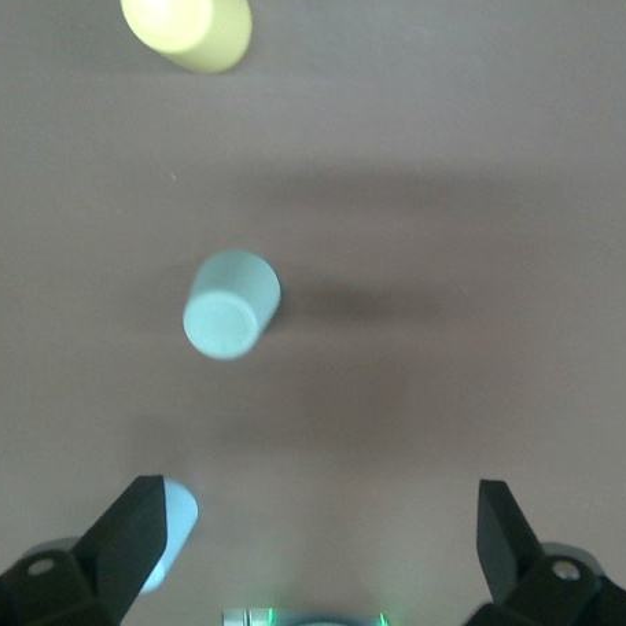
Q1. How much do the fingers need to go left or right to get in line with the yellow cup seen at 188,14 (centimetres)? Tell me briefly.
A1. Approximately 9.6 centimeters to the left.

Q2. Looking at this photo, what's the depth of the yellow cup seen at 188,14 (centimetres)? Tell me briefly.
A2. Roughly 33.0 centimeters from the viewpoint.

Q3. What's the tool-frame vertical offset between the gripper's line and the yellow cup seen at 188,14 (centimetres)? Answer in a sentence.
A3. Jog 21.7 centimeters up.

